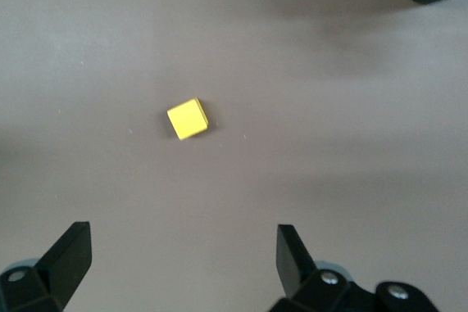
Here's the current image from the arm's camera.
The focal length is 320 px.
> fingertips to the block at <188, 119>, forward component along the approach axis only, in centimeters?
34.7
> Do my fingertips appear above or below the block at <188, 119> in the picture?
below
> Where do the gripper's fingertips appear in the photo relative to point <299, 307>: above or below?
above
